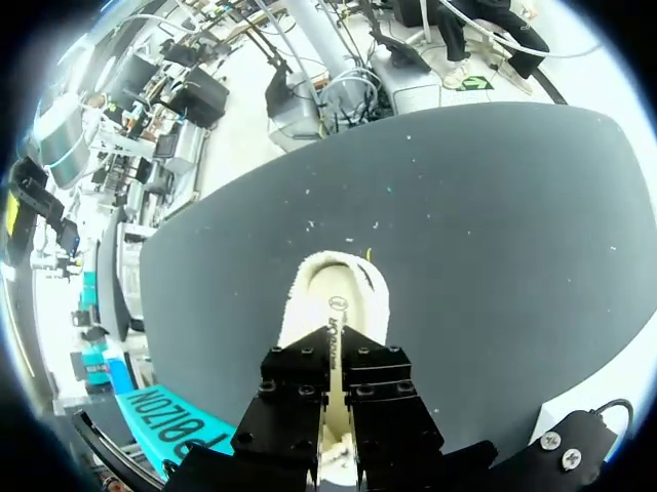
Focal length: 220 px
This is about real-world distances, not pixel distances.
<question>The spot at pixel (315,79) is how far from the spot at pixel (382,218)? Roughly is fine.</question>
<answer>approx. 109 centimeters</answer>
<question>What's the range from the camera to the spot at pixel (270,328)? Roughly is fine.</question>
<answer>approx. 23 centimeters</answer>
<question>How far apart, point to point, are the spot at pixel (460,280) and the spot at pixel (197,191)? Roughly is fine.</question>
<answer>approx. 186 centimeters</answer>
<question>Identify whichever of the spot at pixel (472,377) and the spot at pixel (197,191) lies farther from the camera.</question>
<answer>the spot at pixel (197,191)</answer>
